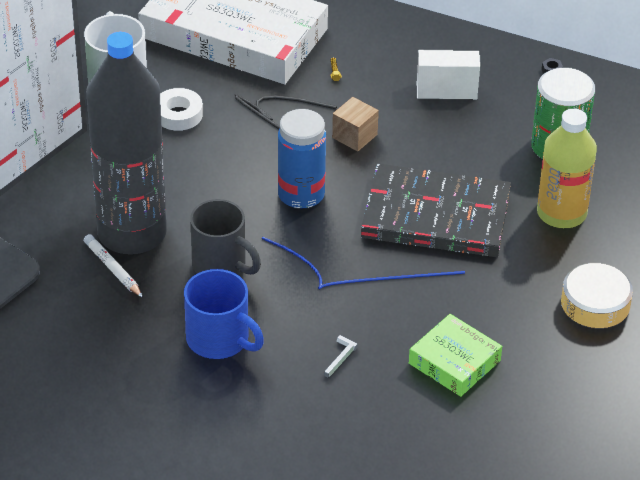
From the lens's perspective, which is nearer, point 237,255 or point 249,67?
point 237,255

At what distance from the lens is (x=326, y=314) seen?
2.627 metres

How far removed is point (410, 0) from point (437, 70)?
1.534 ft

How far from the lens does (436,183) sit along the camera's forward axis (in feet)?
9.079

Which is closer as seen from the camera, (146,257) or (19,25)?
(19,25)

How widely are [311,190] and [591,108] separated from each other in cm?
38.1

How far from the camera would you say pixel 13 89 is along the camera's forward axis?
101.37 inches

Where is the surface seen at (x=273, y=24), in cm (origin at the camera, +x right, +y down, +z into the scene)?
(-6.4, -29.7, 295.4)

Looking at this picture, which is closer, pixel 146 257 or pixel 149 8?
pixel 146 257

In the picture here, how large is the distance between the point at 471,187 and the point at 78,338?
0.549m

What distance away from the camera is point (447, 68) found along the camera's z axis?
2.877 metres

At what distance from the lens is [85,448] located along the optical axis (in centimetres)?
247.0

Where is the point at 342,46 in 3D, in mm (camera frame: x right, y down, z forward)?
(31, -270, 2991)

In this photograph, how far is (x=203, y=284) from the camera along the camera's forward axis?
2.580 metres

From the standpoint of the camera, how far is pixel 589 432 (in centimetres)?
249.9

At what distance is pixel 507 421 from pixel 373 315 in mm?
228

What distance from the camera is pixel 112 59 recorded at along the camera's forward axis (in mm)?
2512
